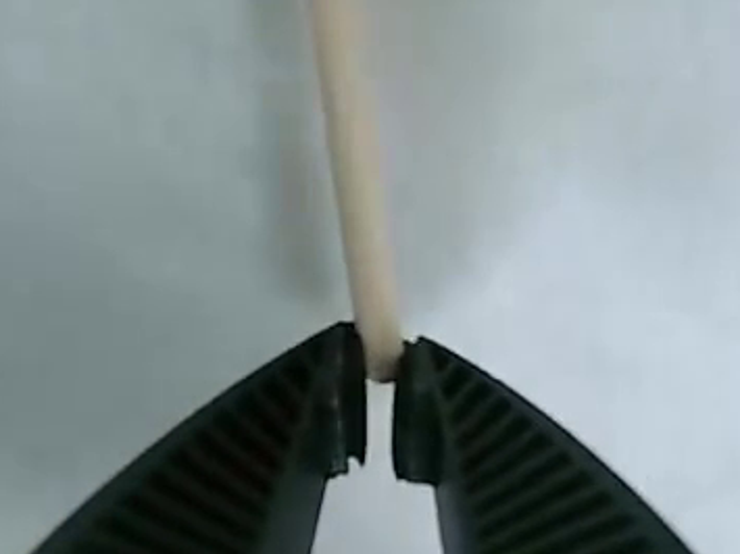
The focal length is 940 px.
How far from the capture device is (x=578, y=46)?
11.4 centimetres

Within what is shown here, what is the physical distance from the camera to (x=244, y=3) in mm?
118

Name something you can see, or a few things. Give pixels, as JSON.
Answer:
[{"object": "single pale wooden chopstick", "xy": [338, 61]}]

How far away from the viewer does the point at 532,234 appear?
0.419ft

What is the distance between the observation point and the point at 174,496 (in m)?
0.100

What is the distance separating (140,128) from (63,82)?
0.44 inches

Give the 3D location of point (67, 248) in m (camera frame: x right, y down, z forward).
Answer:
(-0.042, -0.004, 0.136)

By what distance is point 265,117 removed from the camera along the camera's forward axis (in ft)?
0.409

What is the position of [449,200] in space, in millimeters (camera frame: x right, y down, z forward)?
(11, -10, 127)

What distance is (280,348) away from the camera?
5.48 inches

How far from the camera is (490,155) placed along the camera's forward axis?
12.4 cm

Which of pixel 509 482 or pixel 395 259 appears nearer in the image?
pixel 509 482

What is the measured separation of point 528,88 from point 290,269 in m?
0.041

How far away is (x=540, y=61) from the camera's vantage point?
0.115 meters

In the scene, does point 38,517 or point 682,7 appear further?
point 38,517

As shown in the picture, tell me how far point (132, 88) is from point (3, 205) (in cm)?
2.6

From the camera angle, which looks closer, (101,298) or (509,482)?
(509,482)

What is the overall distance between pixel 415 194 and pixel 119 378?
5.3 cm
